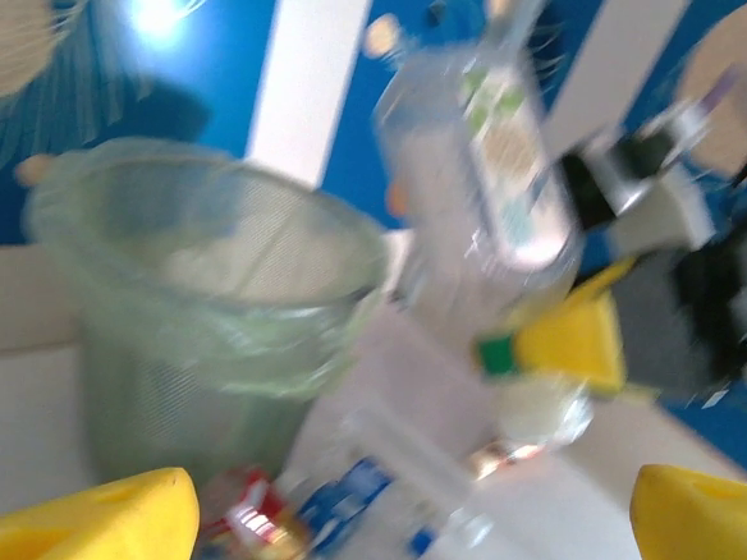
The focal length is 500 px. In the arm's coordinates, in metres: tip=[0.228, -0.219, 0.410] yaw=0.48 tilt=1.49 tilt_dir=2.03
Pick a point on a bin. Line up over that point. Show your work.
Bin: at (187, 333)
Going straight down, the gripper lands: below the image
Gap right in the image ≈ -0.106 m
Gap up in the image ≈ 0.212 m
Image right, in the arm's axes = (cos(yaw), sin(yaw)) = (cos(0.48), sin(0.48)) = (0.887, 0.462)
Image up, in the arm's axes = (-sin(yaw), cos(yaw)) = (-0.462, 0.887)
Move = gap right × image right + gap up × image up = -0.106 × (0.887, 0.462) + 0.212 × (-0.462, 0.887) = (-0.192, 0.139) m
Goal = tip + move = (0.228, -0.219) + (-0.192, 0.139) = (0.036, -0.080) m
Distance to move = √((-0.192)² + 0.139²) = 0.237 m
Lined up already (within 0.02 m)? 0.237 ≥ 0.02, so no
